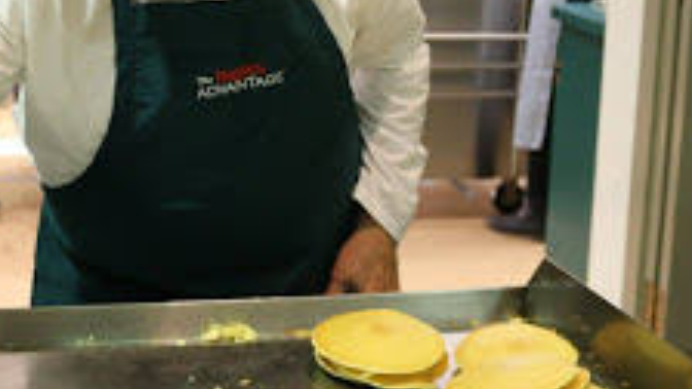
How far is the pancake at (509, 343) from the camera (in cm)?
166.7
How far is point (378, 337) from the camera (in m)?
1.649
